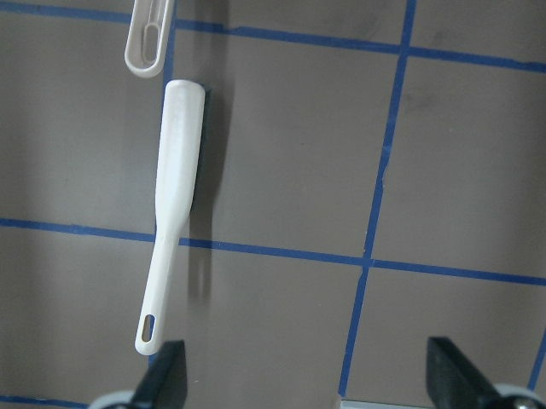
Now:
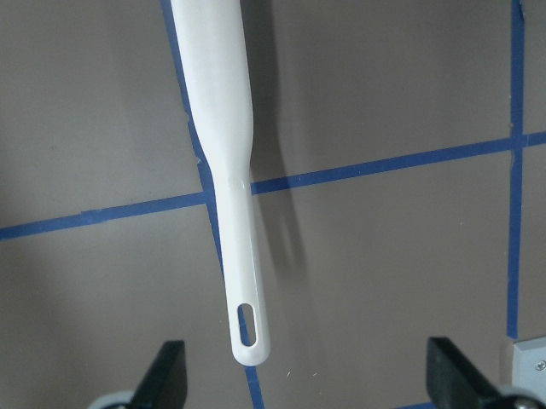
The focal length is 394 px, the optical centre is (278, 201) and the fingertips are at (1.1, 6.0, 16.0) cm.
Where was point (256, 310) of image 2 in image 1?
[157, 321]
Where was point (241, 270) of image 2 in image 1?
[155, 294]
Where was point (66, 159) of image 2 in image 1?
[73, 189]
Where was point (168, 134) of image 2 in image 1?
[142, 192]
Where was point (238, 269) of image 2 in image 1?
[153, 293]
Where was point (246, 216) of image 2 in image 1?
[169, 262]
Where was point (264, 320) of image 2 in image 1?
[159, 329]
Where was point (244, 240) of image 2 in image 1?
[163, 276]
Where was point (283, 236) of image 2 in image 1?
[199, 278]
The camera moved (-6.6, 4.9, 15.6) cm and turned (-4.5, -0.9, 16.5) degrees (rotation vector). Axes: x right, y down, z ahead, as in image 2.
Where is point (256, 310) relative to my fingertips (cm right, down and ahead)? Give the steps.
Same point in image 1: (157, 321)
Lens distortion: small
Without the rotation = (157, 321) rotated by (4.5, 0.9, -16.5) degrees = (200, 315)
Shift in x = 200 - 256 = -56 px
Pixels from centre = 200 - 278 = -78 px
Depth = (focal length * move right - pixels from centre * move ahead) / shift = (394 * (-6.6) - (-78) * 15.6) / (-56) = (-2600.4 - (-1216.8)) / (-56) = -1383.6 / (-56) = 24.7 cm
Right of the camera = (x - centre x) * depth / focal length = (256 - 278) * 24.7 / 394 = -1.4 cm
Down from the camera = (y - centre y) * depth / focal length = (310 - 201) * 24.7 / 394 = 6.8 cm
From the fingertips = (right, down, depth) - fingertips = (-1.4, 6.8, 24.7) - (1.1, 6.0, 16.0) = (-2.5, 0.8, 8.7) cm
Between the fingers? no
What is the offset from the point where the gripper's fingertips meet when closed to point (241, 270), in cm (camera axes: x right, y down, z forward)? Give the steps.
Same point in image 1: (155, 294)
Lens distortion: small
Without the rotation = (155, 294) rotated by (4.5, 0.9, -16.5) degrees = (190, 291)
Shift in x = 190 - 241 = -51 px
Pixels from centre = 190 - 278 = -88 px
Depth = (focal length * move right - pixels from centre * move ahead) / shift = (394 * (-6.6) - (-88) * 15.6) / (-51) = (-2600.4 - (-1372.8)) / (-51) = -1227.6 / (-51) = 24.1 cm
Right of the camera = (x - centre x) * depth / focal length = (241 - 278) * 24.1 / 394 = -2.3 cm
Down from the camera = (y - centre y) * depth / focal length = (270 - 201) * 24.1 / 394 = 4.2 cm
From the fingertips = (right, down, depth) - fingertips = (-2.3, 4.2, 24.1) - (1.1, 6.0, 16.0) = (-3.4, -1.8, 8.1) cm
Between the fingers? no
